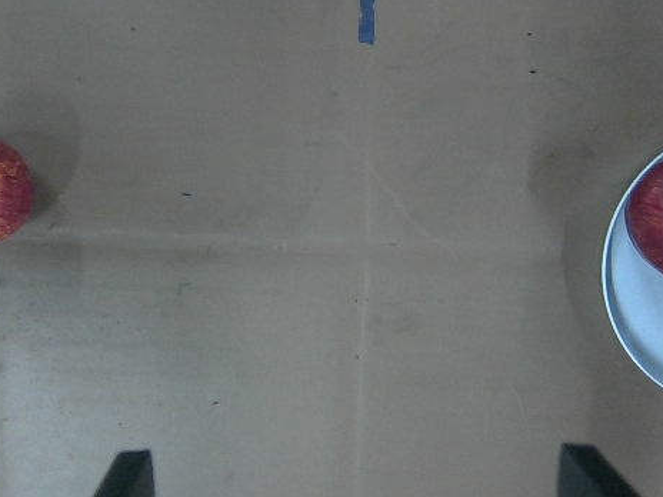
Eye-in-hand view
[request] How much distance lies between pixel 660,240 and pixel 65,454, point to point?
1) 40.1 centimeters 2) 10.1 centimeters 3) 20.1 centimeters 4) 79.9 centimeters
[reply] 1
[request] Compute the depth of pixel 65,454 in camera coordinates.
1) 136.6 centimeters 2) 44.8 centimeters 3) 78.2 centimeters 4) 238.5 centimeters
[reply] 2
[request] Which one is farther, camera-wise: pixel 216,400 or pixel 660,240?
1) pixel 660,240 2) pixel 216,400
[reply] 2
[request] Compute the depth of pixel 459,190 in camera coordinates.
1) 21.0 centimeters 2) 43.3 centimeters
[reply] 2
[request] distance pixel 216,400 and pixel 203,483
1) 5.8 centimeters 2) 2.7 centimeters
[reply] 1
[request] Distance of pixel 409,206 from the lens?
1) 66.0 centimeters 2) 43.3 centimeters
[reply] 2
